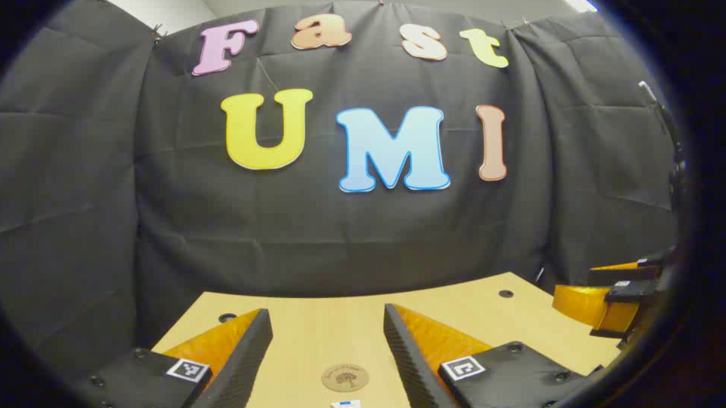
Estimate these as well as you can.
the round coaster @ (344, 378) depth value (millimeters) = 399
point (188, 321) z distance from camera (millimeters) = 493
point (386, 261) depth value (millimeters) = 786
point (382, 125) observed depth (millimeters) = 777
